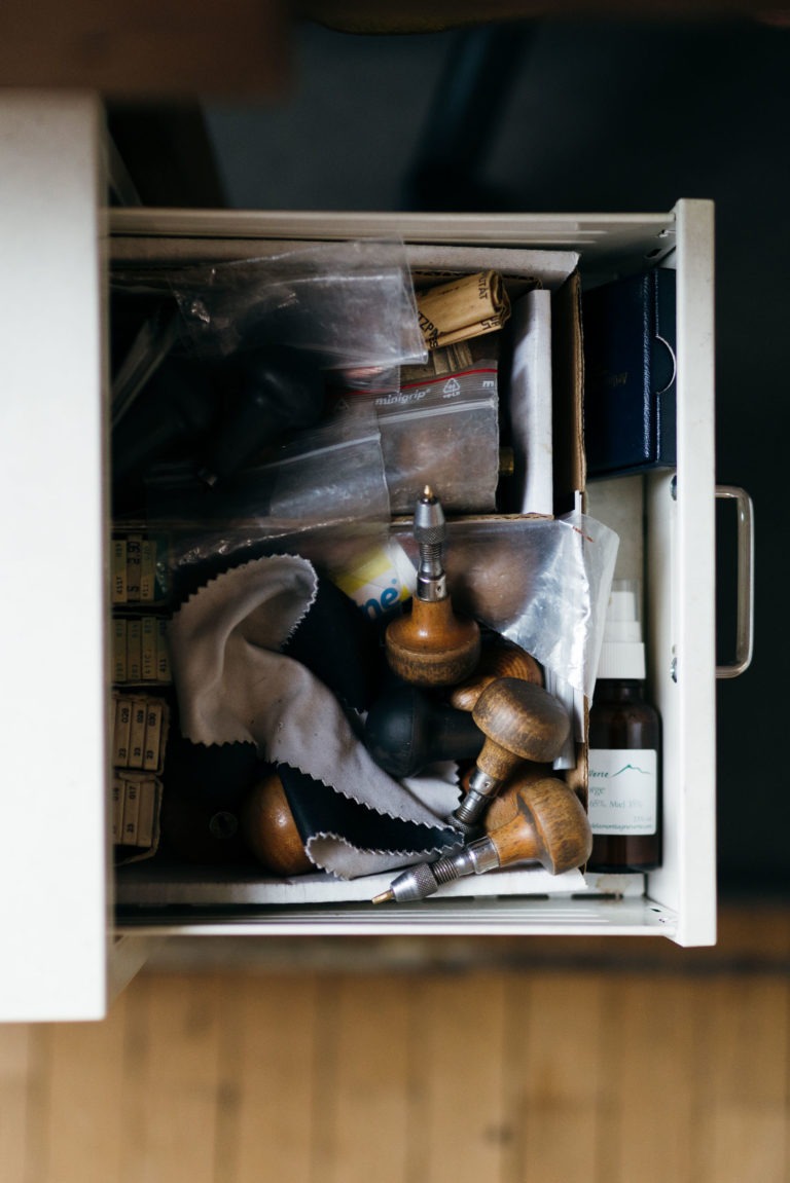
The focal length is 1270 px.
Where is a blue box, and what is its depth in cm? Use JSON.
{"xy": [629, 374], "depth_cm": 54.4}
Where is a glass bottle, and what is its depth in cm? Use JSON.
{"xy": [623, 748], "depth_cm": 55.4}
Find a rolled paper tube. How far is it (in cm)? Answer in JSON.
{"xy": [463, 308], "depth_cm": 53.4}
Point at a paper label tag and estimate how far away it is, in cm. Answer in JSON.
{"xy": [623, 790], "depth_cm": 54.5}
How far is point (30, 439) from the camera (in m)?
0.464
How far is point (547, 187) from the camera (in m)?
0.672
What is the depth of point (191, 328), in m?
0.533
